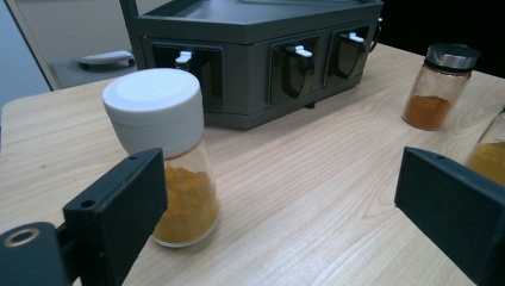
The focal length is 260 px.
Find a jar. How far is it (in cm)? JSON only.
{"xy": [153, 105], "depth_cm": 13.6}
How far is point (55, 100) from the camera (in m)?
0.368
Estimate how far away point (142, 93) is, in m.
0.145
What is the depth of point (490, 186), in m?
0.068
